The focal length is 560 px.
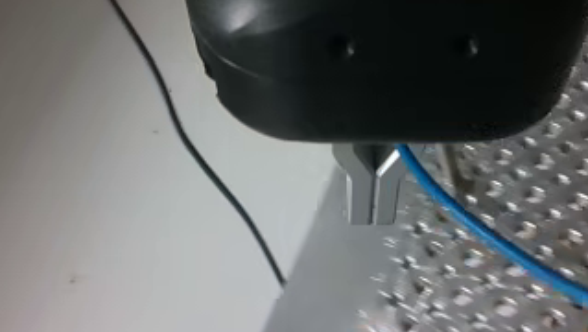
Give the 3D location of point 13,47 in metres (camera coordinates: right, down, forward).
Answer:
(-0.933, -0.396, 1.958)

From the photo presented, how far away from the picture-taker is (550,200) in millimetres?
267

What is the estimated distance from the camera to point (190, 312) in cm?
111.6

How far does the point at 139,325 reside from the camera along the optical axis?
1.147 meters

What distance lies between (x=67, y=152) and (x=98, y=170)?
0.150 m

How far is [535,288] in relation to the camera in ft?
0.812

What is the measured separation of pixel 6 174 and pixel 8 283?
0.360 metres

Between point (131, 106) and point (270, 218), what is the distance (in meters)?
0.604

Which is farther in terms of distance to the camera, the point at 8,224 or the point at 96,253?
the point at 8,224

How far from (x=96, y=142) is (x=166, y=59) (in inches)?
11.69

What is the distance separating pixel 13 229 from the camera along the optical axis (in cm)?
144.9

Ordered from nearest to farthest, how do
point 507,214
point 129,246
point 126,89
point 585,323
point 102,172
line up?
1. point 585,323
2. point 507,214
3. point 129,246
4. point 102,172
5. point 126,89

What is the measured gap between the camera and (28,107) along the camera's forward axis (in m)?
1.723

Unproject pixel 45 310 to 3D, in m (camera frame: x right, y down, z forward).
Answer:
(-0.545, 0.319, 1.264)

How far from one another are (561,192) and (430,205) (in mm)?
64

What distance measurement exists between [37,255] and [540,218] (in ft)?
4.369

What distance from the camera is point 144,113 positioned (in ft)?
4.938

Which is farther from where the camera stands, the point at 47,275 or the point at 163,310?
the point at 47,275

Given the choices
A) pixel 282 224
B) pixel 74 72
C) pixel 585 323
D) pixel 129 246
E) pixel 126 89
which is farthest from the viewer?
pixel 74 72

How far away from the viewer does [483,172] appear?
0.289 meters

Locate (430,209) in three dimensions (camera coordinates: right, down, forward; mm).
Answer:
(72, 23, 289)

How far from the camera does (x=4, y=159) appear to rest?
162.4 centimetres

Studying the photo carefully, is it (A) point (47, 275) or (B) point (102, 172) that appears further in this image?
(B) point (102, 172)
